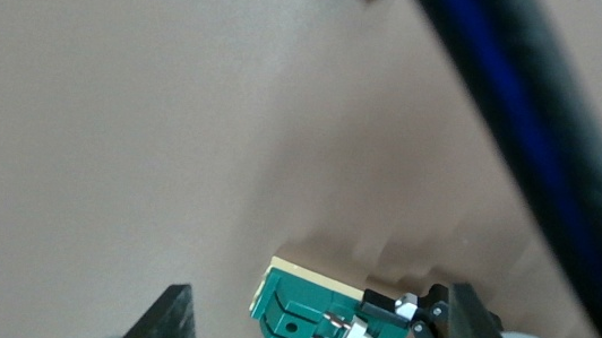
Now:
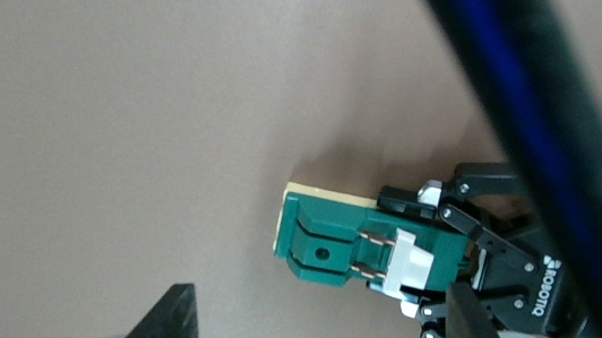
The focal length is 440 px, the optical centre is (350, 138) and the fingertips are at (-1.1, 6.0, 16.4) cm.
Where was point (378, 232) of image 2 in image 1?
[338, 314]
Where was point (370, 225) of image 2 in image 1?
[334, 308]
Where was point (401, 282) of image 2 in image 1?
out of view
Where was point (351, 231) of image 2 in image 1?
[319, 314]
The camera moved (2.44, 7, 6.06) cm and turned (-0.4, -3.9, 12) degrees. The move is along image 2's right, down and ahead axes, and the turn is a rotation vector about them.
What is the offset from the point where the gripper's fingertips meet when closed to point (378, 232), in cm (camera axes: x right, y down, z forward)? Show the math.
Same point in image 1: (338, 314)
Lens distortion: small
Corrected for the turn = (338, 314) rotated by (0.4, 3.9, -12) degrees = (404, 307)
Parallax in y = 307 - 232 = 75 px
Pixels from centre = 307 - 138 = 169 px
Depth = (focal length * move down - pixels from centre * move ahead) / parallax = (440 * 7 - 169 * 6.06) / 75 = (3080 - 1024.14) / 75 = 2055.86 / 75 = 27.4 cm
Right of the camera = (x - centre x) * depth / focal length = (378 - 350) * 27.4 / 440 = 1.7 cm
Down from the camera = (y - centre y) * depth / focal length = (232 - 138) * 27.4 / 440 = 5.9 cm
Offset = (right, down, depth) - fingertips = (1.7, 5.9, 27.4) - (-1.1, 6.0, 16.4) = (2.8, -0.1, 11.0) cm
Between the fingers? no
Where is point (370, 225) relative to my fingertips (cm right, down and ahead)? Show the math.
Same point in image 1: (334, 308)
Lens distortion: small
Corrected for the turn = (334, 308) rotated by (0.4, 3.9, -12) degrees = (399, 301)
Parallax in y = 301 - 225 = 76 px
Pixels from centre = 301 - 138 = 163 px
Depth = (focal length * move down - pixels from centre * move ahead) / parallax = (440 * 7 - 163 * 6.06) / 76 = (3080 - 987.78) / 76 = 2092.22 / 76 = 27.5 cm
Right of the camera = (x - centre x) * depth / focal length = (370 - 350) * 27.5 / 440 = 1.2 cm
Down from the camera = (y - centre y) * depth / focal length = (225 - 138) * 27.5 / 440 = 5.4 cm
Offset = (right, down, depth) - fingertips = (1.2, 5.4, 27.5) - (-1.1, 6.0, 16.4) = (2.3, -0.6, 11.1) cm
Between the fingers? no
